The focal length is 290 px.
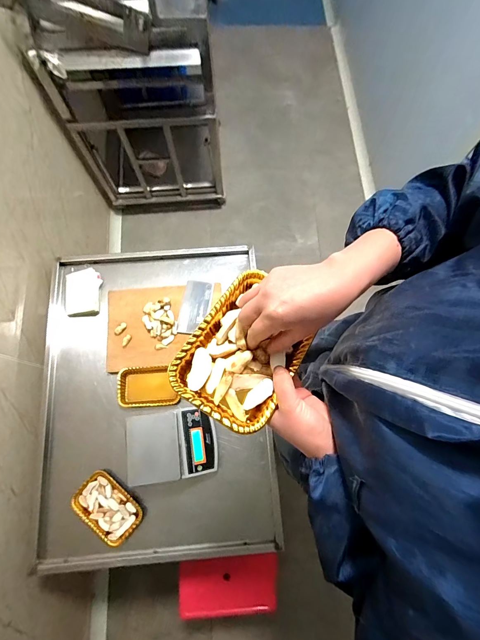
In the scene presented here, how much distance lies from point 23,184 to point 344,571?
1291mm

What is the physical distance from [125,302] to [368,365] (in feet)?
2.816

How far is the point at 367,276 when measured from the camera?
286mm

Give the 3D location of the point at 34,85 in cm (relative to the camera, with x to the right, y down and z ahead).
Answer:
(-72.8, -82.1, 116.4)

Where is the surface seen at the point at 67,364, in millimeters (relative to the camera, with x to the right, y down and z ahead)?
(-534, 149, 905)

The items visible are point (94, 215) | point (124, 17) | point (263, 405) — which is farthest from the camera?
point (94, 215)

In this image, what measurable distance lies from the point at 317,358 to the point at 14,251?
0.938m

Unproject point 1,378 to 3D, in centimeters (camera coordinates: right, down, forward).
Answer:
(-63.5, 16.6, 77.8)

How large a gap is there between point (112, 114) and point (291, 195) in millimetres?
1242

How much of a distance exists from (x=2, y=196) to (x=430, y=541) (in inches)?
47.09

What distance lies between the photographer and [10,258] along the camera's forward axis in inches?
34.91

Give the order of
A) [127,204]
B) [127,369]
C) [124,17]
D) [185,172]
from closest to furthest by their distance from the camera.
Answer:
[127,369], [124,17], [127,204], [185,172]

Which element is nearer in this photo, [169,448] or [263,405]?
[263,405]

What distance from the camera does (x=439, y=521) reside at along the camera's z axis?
16.3 centimetres

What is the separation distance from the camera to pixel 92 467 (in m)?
0.775

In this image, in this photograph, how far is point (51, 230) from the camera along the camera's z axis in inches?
43.67

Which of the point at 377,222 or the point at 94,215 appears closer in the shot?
the point at 377,222

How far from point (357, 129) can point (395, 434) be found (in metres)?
1.987

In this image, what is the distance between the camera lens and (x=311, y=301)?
27.4cm

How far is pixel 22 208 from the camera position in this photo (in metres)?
0.975

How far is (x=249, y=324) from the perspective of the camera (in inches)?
12.33

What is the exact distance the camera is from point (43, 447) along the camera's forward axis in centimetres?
84.8

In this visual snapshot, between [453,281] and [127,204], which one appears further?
[127,204]
